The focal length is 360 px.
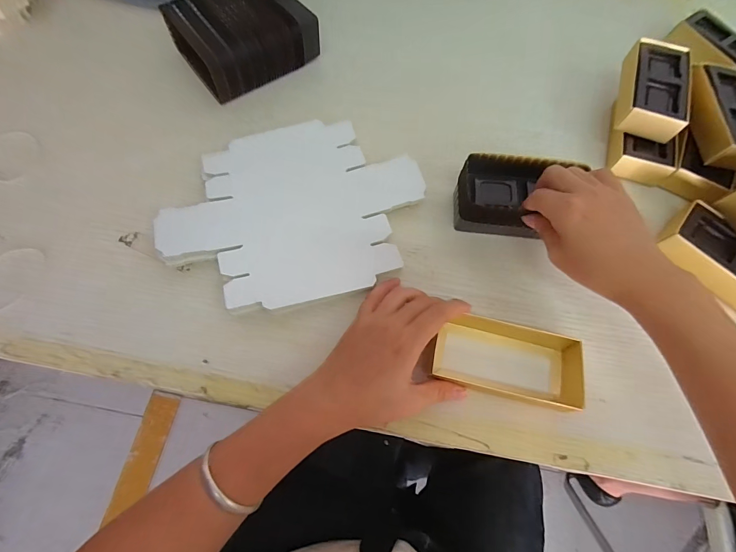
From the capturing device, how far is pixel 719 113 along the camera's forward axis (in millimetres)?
357

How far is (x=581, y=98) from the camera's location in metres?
0.45

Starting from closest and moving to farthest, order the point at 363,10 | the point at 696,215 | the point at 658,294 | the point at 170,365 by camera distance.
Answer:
the point at 658,294
the point at 170,365
the point at 696,215
the point at 363,10

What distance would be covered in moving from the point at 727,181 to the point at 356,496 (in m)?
0.55

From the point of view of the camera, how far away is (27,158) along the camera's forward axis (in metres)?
0.35

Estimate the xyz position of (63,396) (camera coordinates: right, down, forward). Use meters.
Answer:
(-0.795, 0.311, 0.955)

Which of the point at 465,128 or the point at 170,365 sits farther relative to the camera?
the point at 465,128

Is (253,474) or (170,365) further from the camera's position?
(170,365)

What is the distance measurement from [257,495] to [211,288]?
0.17 metres

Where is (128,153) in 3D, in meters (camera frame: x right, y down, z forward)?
(-0.248, -0.127, 0.367)

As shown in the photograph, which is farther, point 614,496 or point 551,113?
point 614,496

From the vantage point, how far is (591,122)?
1.417 feet

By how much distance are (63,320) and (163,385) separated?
0.362 ft

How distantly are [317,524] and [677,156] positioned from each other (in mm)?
579

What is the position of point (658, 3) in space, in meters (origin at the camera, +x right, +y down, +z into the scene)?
(0.426, -0.402, 0.520)

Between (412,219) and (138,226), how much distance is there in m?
0.28

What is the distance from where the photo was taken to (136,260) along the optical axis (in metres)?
0.34

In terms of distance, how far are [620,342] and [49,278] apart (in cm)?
51.1

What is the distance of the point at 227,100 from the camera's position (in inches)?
15.56

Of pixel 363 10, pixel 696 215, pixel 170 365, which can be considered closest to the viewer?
pixel 170 365

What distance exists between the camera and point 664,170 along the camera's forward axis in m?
0.37

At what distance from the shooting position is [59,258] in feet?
1.08

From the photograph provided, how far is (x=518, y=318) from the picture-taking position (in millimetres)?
337
